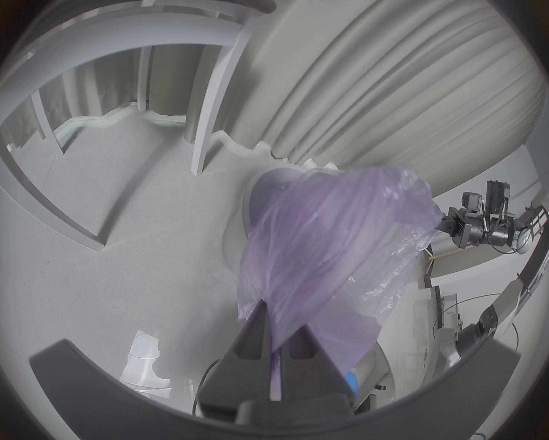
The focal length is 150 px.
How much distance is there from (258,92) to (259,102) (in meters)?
0.031

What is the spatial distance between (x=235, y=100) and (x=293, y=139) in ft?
0.778

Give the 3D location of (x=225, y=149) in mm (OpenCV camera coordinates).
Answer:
(-179, -257, 515)

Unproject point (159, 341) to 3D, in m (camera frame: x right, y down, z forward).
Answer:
(-0.254, 0.270, 0.232)

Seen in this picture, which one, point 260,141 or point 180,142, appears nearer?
point 180,142

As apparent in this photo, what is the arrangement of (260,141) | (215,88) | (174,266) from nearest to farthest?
(215,88) → (174,266) → (260,141)

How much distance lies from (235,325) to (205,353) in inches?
3.92

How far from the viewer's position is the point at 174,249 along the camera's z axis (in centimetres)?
32.7

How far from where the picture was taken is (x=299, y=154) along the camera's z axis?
579mm

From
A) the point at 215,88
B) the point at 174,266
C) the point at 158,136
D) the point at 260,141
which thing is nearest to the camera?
the point at 215,88

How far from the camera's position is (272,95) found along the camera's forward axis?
1.183 ft

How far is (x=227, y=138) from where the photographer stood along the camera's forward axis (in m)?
0.507

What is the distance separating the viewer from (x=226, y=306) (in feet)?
1.109

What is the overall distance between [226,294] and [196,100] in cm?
50.4

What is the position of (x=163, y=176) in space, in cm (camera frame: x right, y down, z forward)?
(-31.7, -12.3, 36.8)

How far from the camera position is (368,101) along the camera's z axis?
354 millimetres

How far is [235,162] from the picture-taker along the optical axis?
51.9 cm

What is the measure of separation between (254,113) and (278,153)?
198 mm

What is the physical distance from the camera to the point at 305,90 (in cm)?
37.5

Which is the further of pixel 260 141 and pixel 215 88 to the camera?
pixel 260 141

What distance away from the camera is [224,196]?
0.448m

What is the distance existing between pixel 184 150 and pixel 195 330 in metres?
0.512

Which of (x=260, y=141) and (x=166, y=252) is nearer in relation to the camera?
(x=166, y=252)
